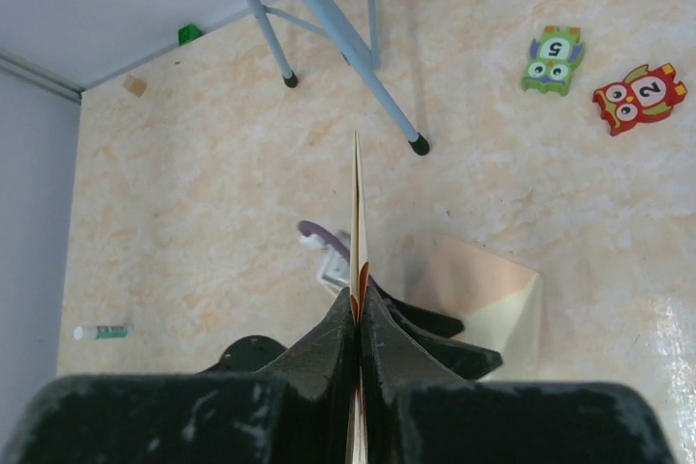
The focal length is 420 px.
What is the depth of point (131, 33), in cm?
75.9
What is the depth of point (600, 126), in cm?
43.1
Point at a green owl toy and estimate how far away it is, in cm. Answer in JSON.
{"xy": [556, 53], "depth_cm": 44.5}
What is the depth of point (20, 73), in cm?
80.1
